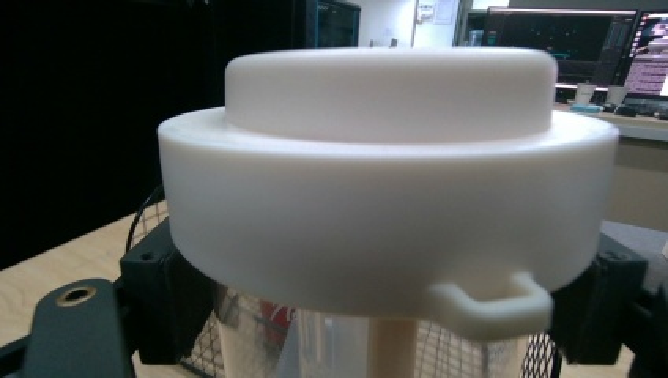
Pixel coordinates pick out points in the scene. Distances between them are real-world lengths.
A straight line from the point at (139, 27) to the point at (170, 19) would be 15.6 centimetres long.
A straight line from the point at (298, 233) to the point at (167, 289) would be 3.7 centimetres long.
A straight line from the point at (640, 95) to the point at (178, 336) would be 209.4 centimetres long.
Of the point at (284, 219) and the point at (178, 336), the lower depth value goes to the point at (284, 219).
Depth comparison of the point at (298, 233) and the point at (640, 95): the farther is the point at (640, 95).
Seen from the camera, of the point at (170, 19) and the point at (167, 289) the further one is the point at (170, 19).
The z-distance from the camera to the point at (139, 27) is 120.9 centimetres.
